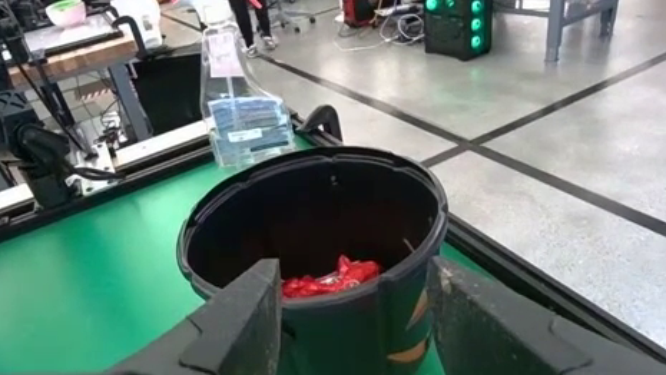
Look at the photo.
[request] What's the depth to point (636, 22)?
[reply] Approximately 3.43 metres.
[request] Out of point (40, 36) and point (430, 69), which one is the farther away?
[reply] Looks like point (430, 69).
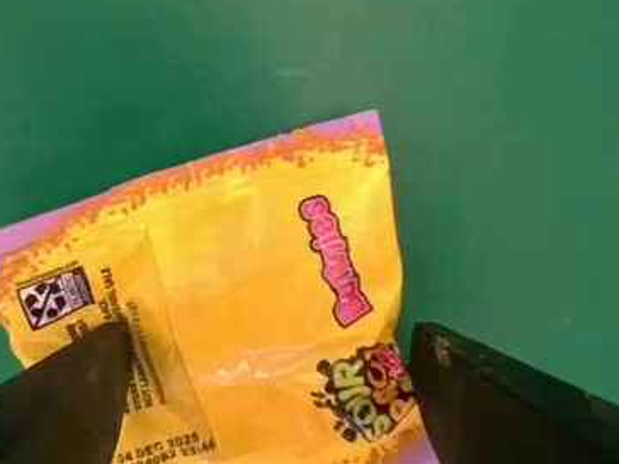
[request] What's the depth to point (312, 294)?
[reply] Approximately 0.10 metres.
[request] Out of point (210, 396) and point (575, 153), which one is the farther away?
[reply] Looks like point (575, 153).
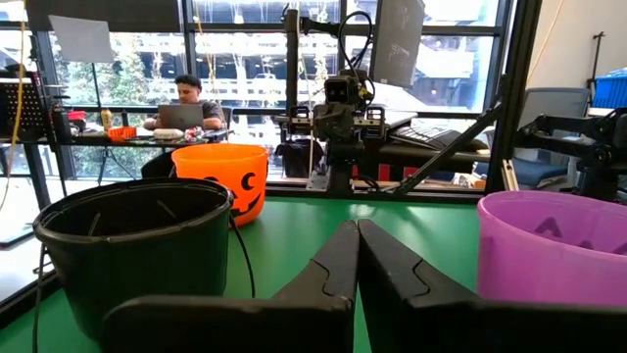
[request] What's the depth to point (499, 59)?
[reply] Approximately 3.19 metres.
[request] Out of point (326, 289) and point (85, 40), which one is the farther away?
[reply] Looks like point (85, 40).
